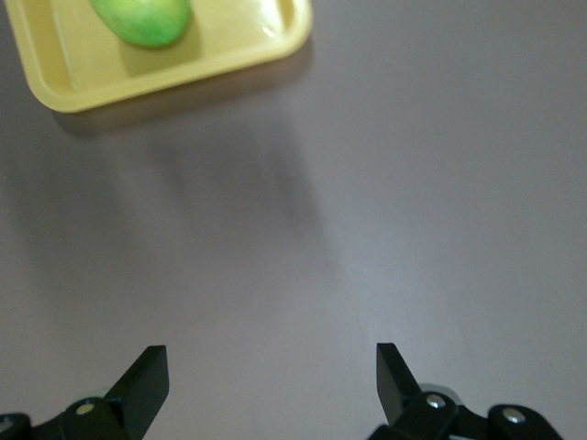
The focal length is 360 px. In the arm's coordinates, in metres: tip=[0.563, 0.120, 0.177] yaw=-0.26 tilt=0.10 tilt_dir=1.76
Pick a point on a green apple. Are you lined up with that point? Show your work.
Green apple: at (151, 23)
Where the gripper would land: (291, 278)
Offset right in the picture ≈ -0.110 m
Offset up in the picture ≈ 0.221 m
Picture right, in the arm's axes = (cos(yaw), sin(yaw)) = (cos(-0.26), sin(-0.26)) = (0.966, -0.257)
Picture up, in the arm's axes = (-sin(yaw), cos(yaw)) = (0.257, 0.966)
Move = offset right × picture right + offset up × picture up = -0.110 × (0.966, -0.257) + 0.221 × (0.257, 0.966) = (-0.049, 0.242) m
Goal = tip + move = (0.563, 0.120) + (-0.049, 0.242) = (0.514, 0.362) m
Length of the move = √((-0.049)² + 0.242²) = 0.247 m
Lined up (within 0.02 m)? 0.247 ≥ 0.02, so no
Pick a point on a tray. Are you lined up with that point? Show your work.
Tray: at (80, 68)
Where the gripper would land: (291, 278)
Offset right in the picture ≈ -0.202 m
Offset up in the picture ≈ 0.207 m
Picture right, in the arm's axes = (cos(yaw), sin(yaw)) = (cos(-0.26), sin(-0.26)) = (0.966, -0.257)
Picture up, in the arm's axes = (-sin(yaw), cos(yaw)) = (0.257, 0.966)
Move = offset right × picture right + offset up × picture up = -0.202 × (0.966, -0.257) + 0.207 × (0.257, 0.966) = (-0.142, 0.252) m
Goal = tip + move = (0.563, 0.120) + (-0.142, 0.252) = (0.421, 0.372) m
Length of the move = √((-0.142)² + 0.252²) = 0.289 m
Lined up (within 0.02 m)? 0.289 ≥ 0.02, so no
